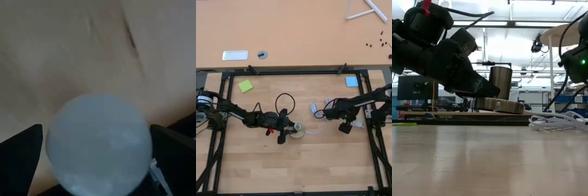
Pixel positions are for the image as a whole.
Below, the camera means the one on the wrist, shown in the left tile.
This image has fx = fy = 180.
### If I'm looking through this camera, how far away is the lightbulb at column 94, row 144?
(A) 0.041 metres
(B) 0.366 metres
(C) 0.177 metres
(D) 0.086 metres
(D)

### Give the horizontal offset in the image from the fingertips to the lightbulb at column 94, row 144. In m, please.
Left by 0.003 metres.

